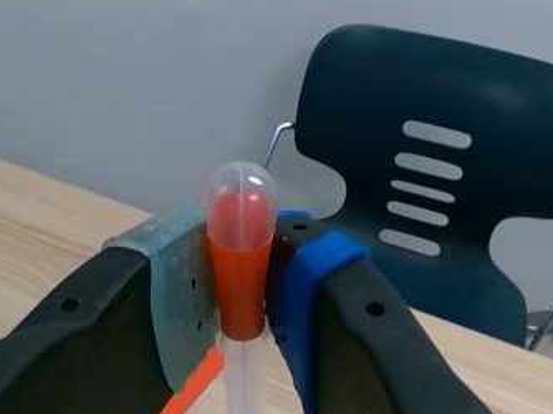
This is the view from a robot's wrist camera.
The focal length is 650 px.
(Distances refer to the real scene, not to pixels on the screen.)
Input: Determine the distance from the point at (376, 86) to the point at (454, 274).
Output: 13.3 inches
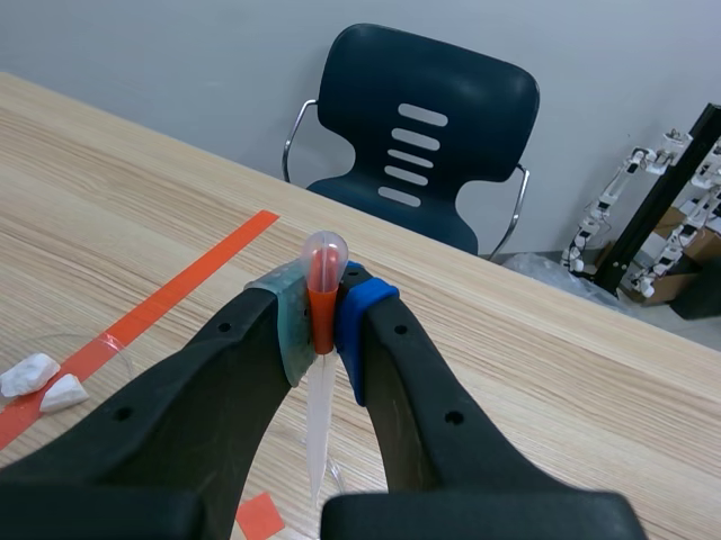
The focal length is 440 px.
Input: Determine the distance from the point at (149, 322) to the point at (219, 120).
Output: 34.1 inches
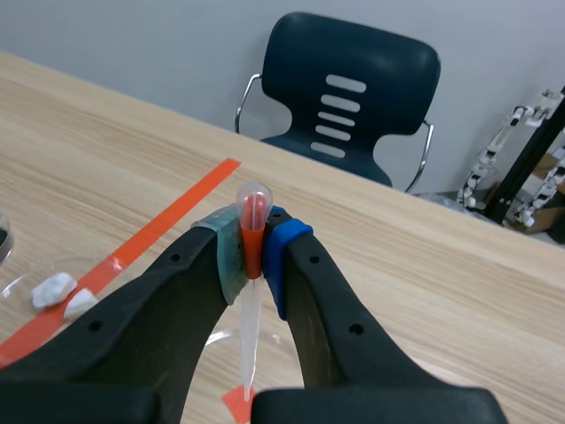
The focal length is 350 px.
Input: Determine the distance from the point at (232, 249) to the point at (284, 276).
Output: 0.7 inches
